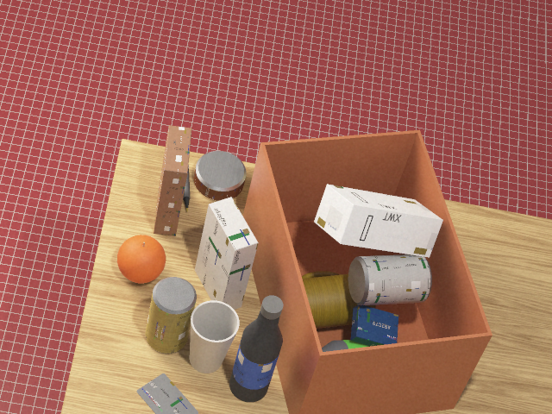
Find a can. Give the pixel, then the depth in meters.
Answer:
[390,279], 2.255 meters

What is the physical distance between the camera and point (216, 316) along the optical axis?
228.4cm

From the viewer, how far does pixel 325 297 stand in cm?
233.3

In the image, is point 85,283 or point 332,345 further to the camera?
point 85,283

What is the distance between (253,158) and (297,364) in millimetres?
1445

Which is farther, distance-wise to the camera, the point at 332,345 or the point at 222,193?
the point at 222,193

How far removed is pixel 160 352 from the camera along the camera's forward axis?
2.31 meters

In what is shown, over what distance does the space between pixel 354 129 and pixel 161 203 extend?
1403 mm

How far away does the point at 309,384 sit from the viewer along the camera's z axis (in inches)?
85.40

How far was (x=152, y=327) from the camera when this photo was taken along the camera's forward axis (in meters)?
2.28

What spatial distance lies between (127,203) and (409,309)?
0.49 m

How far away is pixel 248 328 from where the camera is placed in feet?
7.17

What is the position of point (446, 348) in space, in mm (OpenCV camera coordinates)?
(245, 203, 2171)

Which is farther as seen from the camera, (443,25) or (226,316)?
(443,25)

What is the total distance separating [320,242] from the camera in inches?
98.00

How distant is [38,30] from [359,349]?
6.185 ft

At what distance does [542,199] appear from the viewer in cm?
368.8

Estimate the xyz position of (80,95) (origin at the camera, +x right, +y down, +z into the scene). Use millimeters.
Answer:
(-472, -270, 3647)
